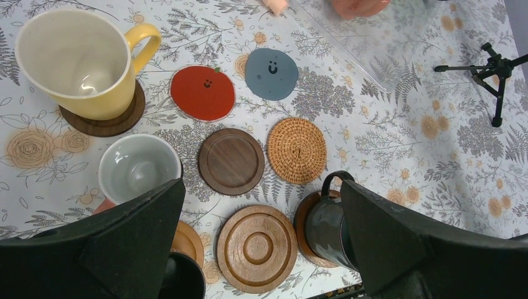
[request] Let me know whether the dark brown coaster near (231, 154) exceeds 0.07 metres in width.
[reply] Yes
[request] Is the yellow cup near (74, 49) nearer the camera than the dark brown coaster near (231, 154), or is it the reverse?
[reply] The yellow cup
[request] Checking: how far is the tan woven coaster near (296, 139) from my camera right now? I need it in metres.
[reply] 0.395 metres
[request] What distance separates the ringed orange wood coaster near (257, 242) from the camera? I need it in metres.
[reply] 0.349 metres
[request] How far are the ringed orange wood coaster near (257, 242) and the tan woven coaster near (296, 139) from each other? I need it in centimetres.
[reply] 15.4 centimetres
